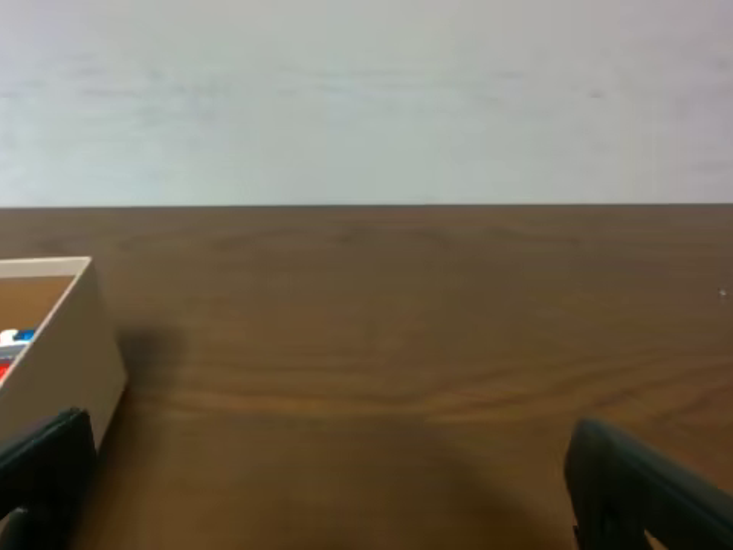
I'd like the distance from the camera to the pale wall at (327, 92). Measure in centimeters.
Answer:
Looks like 53.9 cm.
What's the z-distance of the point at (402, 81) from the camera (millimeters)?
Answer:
Estimated at 537 mm.
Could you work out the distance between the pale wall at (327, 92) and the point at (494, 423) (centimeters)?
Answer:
~38.6 cm
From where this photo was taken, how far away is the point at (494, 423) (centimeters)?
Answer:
Estimated at 32.2 cm.
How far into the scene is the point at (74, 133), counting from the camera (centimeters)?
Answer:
I'd estimate 54.8 cm.
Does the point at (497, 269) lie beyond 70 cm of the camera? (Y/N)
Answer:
N
